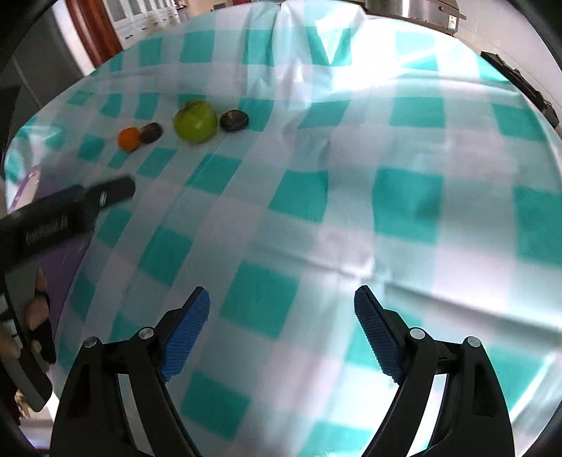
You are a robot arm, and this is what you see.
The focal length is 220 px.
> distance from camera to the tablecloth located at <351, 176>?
Somewhere near 171 millimetres.
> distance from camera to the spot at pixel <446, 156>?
Somewhere near 119 millimetres.
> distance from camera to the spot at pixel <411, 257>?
Somewhere near 129 millimetres.
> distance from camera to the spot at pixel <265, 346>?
Somewhere near 157 millimetres.
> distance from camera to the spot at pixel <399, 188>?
Somewhere near 136 millimetres.
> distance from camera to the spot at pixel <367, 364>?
Somewhere near 140 millimetres.
